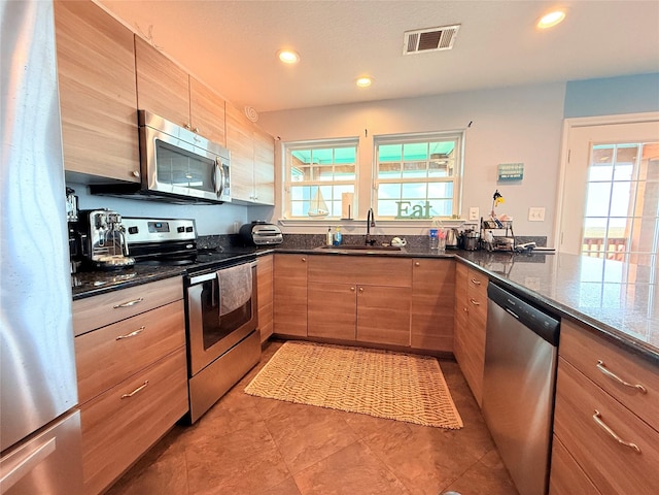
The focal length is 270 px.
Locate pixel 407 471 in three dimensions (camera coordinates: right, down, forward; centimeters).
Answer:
(35, 102, 122)

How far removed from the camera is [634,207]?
2.32 meters

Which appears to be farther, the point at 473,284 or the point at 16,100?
the point at 473,284

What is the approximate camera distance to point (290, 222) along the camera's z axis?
3.04 meters

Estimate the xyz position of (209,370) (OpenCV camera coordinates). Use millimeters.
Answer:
(-707, 725, 1581)

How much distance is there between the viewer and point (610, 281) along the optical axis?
1097mm

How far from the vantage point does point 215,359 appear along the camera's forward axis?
1.64m

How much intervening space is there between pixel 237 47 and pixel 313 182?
4.69ft

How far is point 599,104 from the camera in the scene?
91.3 inches

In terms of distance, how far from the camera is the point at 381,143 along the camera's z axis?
9.45ft

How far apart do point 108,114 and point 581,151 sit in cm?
348

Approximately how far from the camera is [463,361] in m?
1.86

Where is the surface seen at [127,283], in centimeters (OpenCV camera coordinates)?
(-81, 14, 107)

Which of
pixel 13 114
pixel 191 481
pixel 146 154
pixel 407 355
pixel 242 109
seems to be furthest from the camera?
pixel 242 109

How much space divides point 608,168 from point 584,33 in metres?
1.23

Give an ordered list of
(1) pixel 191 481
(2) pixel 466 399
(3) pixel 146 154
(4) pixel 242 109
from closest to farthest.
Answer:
(1) pixel 191 481, (3) pixel 146 154, (2) pixel 466 399, (4) pixel 242 109

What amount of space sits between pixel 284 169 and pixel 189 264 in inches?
74.1

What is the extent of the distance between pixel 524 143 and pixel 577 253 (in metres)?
1.11

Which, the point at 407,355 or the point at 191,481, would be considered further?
the point at 407,355

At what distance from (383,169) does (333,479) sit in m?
2.61

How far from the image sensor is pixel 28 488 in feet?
2.06

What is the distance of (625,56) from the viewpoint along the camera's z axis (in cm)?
198

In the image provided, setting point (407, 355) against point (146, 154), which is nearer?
point (146, 154)
